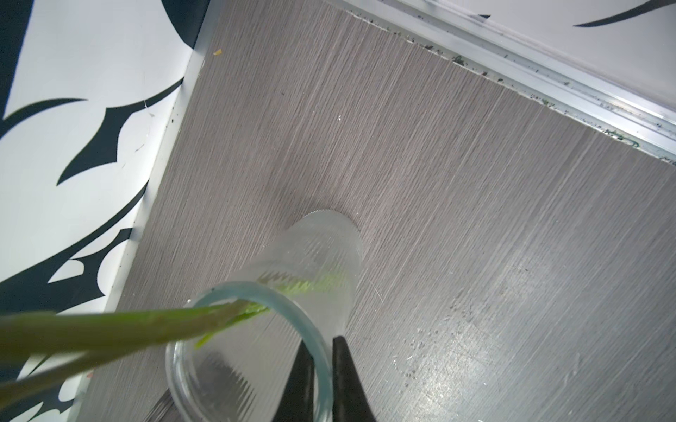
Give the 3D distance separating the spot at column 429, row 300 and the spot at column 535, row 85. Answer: Approximately 23.0 centimetres
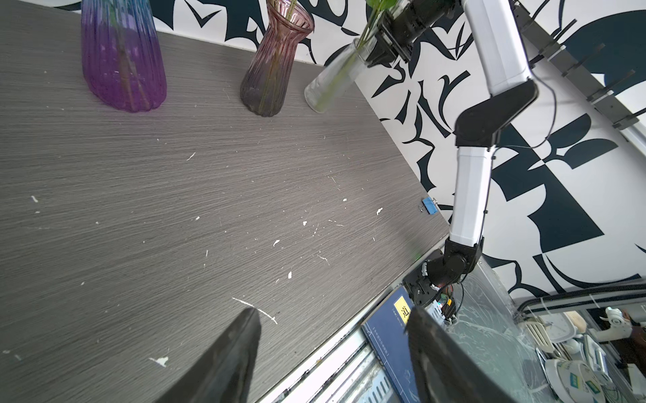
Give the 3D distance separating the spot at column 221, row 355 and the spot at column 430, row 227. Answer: Approximately 72.3 centimetres
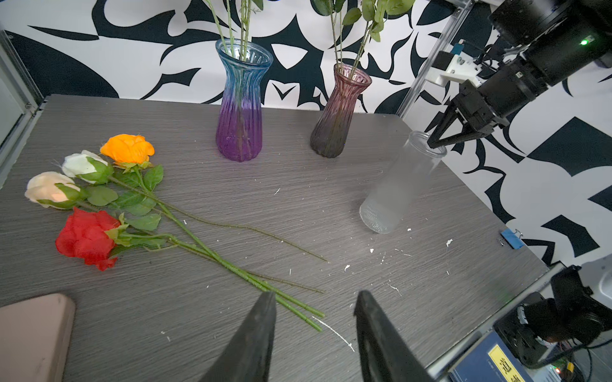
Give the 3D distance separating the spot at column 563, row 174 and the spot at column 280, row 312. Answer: Approximately 83.1 centimetres
